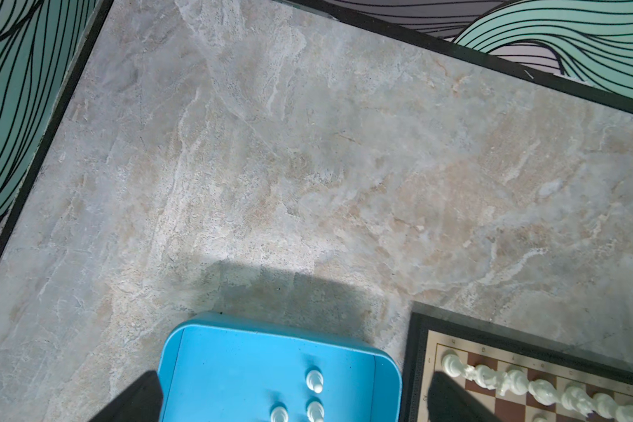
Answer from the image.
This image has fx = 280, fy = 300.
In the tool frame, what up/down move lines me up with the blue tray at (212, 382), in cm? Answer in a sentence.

For the arm to point straight at the blue tray at (212, 382), its up/down shift in gripper coordinates is 14.3 centimetres down.

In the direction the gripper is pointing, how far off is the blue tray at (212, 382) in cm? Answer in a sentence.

Ignoring sideways offset, the blue tray at (212, 382) is ahead of the fingertips along the gripper's axis by 10.5 centimetres.

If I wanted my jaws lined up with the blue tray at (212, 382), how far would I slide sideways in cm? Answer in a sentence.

Measured left/right from the fingertips, the blue tray at (212, 382) sits 7.1 centimetres to the left.

